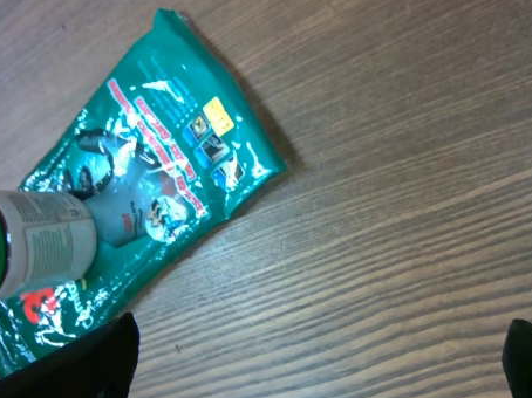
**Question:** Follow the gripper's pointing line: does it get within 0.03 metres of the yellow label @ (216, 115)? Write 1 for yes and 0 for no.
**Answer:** 0

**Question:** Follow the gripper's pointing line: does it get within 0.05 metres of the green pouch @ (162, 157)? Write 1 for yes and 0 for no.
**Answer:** 0

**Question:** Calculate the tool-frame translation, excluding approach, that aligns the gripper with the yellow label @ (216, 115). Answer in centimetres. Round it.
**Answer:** left 6 centimetres, up 2 centimetres

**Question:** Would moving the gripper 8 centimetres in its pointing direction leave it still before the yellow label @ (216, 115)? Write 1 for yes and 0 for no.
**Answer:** 1

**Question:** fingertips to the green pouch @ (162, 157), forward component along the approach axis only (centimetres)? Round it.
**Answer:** about 16 centimetres

